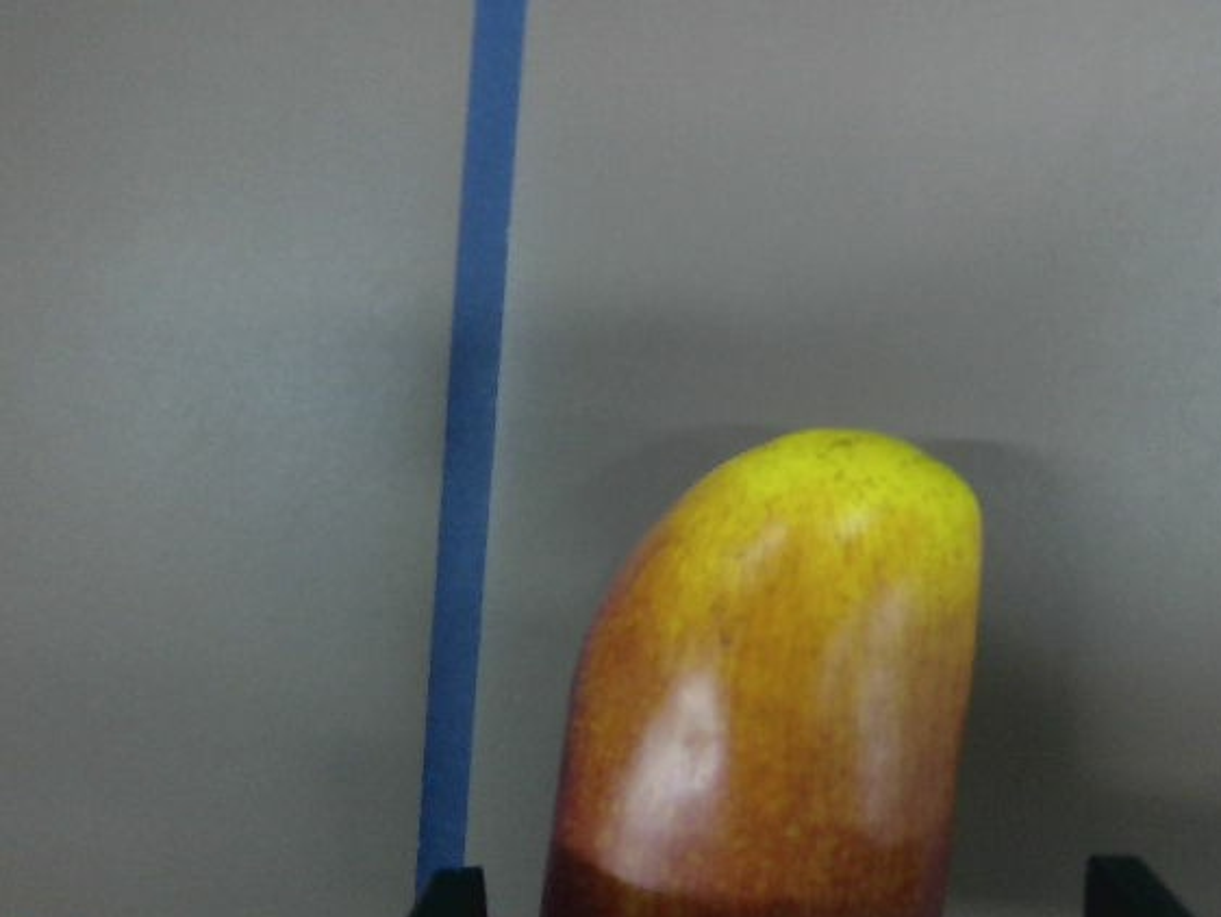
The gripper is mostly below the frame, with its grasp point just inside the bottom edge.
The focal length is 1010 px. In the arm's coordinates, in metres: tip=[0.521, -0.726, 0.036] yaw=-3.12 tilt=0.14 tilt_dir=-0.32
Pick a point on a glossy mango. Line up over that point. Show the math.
Glossy mango: pixel (750, 842)
Going straight down, the gripper lands at: (779, 886)
Offset right in the image ≈ -0.002 m
Offset up in the image ≈ 0.017 m
Image right, in the arm's axes = (cos(yaw), sin(yaw)) = (cos(-3.12), sin(-3.12)) = (-1.000, -0.022)
Image up, in the arm's axes = (-sin(yaw), cos(yaw)) = (0.022, -1.000)
Move = offset right × image right + offset up × image up = -0.002 × (-1.000, -0.022) + 0.017 × (0.022, -1.000) = (0.002, -0.017) m
Goal = tip + move = (0.521, -0.726) + (0.002, -0.017) = (0.523, -0.743) m
Distance to move = √(0.002² + (-0.017)²) = 0.017 m
Lined up to begin with (within 0.02 m)? 0.017 < 0.02, so yes
